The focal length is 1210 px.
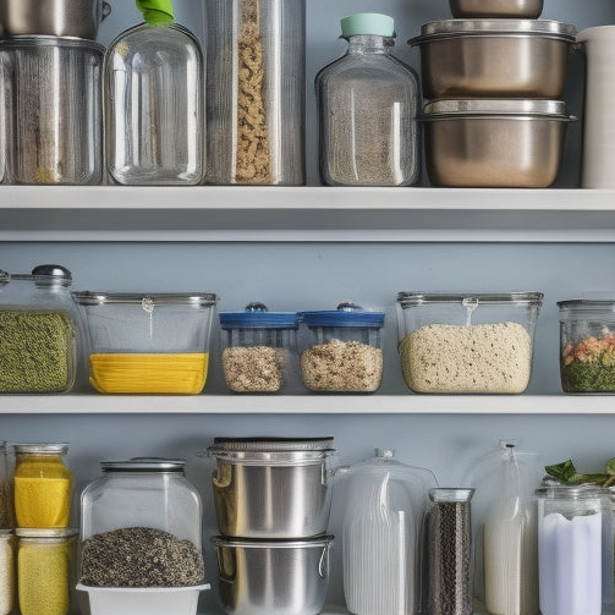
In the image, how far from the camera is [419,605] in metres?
1.92

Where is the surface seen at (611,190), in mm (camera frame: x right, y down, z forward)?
(460, -177, 1840)

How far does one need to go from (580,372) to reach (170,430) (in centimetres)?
70

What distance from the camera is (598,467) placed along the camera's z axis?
6.76 ft

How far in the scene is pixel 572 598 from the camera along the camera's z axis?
1837 millimetres

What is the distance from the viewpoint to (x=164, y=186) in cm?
183

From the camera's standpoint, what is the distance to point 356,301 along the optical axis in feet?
6.83

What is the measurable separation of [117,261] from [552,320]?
751 mm

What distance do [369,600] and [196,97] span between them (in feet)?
2.71

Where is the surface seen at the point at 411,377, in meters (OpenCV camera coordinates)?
(0.16, 0.11, 1.88)

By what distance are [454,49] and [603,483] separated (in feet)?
2.42

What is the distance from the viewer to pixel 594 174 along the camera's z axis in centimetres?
189

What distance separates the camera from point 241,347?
1878mm

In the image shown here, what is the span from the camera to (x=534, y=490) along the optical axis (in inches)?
76.2

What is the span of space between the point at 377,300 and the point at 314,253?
0.13 m

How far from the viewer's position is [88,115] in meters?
1.89

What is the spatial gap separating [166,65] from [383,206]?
0.39 m

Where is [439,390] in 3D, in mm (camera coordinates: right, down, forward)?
(204, 128, 1864)
